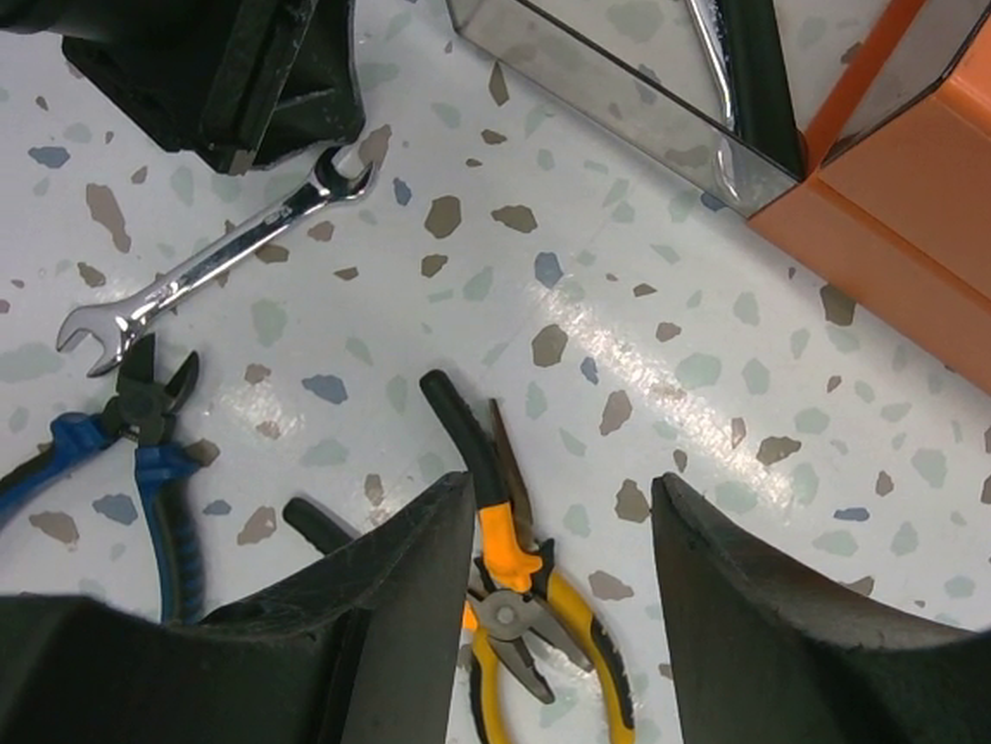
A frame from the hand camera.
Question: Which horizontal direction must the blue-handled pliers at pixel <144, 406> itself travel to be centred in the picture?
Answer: Right.

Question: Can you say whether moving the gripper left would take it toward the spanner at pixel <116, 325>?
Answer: Yes.

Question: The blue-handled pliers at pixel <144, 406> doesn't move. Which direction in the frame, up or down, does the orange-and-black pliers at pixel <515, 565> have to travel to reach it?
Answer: Up.

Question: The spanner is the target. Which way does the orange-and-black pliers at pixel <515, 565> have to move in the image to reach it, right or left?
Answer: Left.

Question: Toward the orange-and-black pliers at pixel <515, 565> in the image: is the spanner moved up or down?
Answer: Down.

